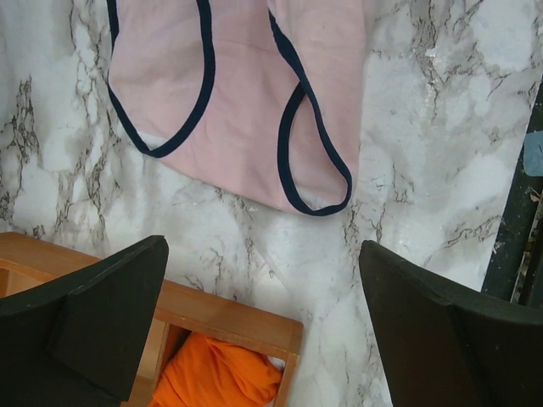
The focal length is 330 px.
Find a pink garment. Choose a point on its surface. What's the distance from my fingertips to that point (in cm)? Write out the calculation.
Where the fingertips would meet: pixel (259, 249), depth ≈ 14.9 cm
Pink garment: pixel (243, 102), depth ≈ 24.6 cm
Forward = object depth − fingertip depth = 24.6 − 14.9 = 9.7 cm
Right of the fingertips ≈ -1.6 cm
Down from the fingertips ≈ -9.7 cm
Total distance = √(forward² + right² + down²) = √(9.7² + (-1.6)² + (-9.7)²) = 13.8 cm
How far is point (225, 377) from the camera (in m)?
0.222
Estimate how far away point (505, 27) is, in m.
0.217
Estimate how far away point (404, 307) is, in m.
0.097
